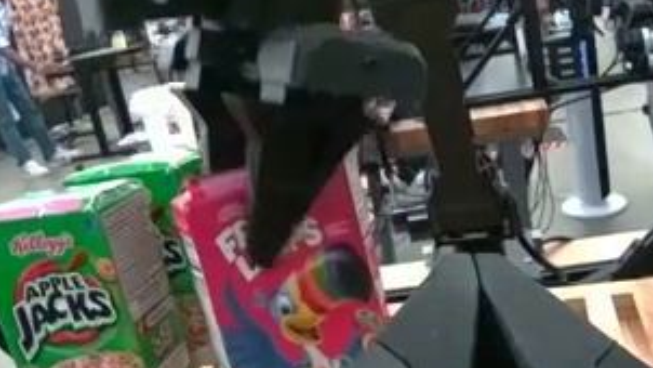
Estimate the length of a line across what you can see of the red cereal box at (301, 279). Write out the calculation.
True span ≈ 8.0 cm
Endpoints: (207, 310), (374, 257)
Span in pixels = √((374 − 207)² + (310 − 257)²) = 175 px
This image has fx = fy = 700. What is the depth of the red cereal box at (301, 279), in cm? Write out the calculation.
Distance from the camera = focal length × true span ÷ span in pixels = 700 × 8.0 ÷ 175 = 32.0 cm
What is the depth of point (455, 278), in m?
0.09
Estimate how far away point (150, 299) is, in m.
0.35
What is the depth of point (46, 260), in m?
0.34
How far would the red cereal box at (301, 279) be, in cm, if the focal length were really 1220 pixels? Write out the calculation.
Distance from the camera = focal length × true span ÷ span in pixels = 1220 × 8.0 ÷ 175 = 55.8 cm
